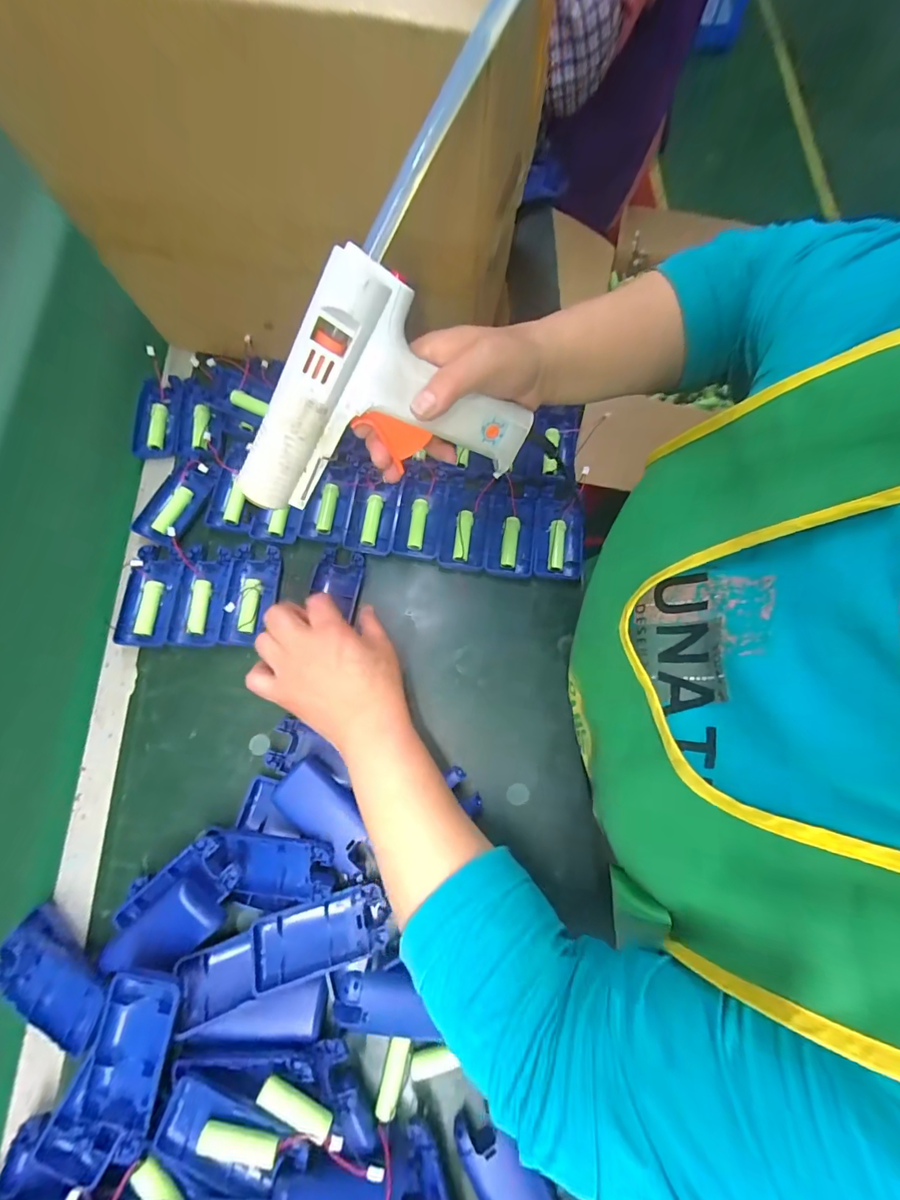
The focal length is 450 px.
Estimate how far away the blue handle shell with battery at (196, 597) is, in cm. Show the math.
Endpoints: (207, 550), (189, 646)
Physical size ≈ 9.2 cm
Size in the image = √((207 − 189)² + (646 − 550)²) = 98 px
Distance from the camera = focal length × physical size ÷ size in the image = 450 × 9.2 ÷ 98 = 42.2 cm
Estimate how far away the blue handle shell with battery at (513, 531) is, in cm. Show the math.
Endpoints: (513, 483), (506, 577)
Physical size ≈ 9.3 cm
Size in the image = √((513 − 506)² + (577 − 483)²) = 94 px
Distance from the camera = focal length × physical size ÷ size in the image = 450 × 9.3 ÷ 94 = 44.5 cm
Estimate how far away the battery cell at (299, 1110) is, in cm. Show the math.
Endpoints: (261, 1087), (330, 1133)
Physical size ≈ 5.4 cm
Size in the image = √((330 − 261)² + (1133 − 1087)²) = 83 px
Distance from the camera = focal length × physical size ÷ size in the image = 450 × 5.4 ÷ 83 = 29.3 cm
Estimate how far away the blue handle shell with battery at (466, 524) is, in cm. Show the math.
Endpoints: (474, 478), (459, 569)
Physical size ≈ 9.1 cm
Size in the image = √((474 − 459)² + (569 − 478)²) = 92 px
Distance from the camera = focal length × physical size ÷ size in the image = 450 × 9.1 ÷ 92 = 44.5 cm
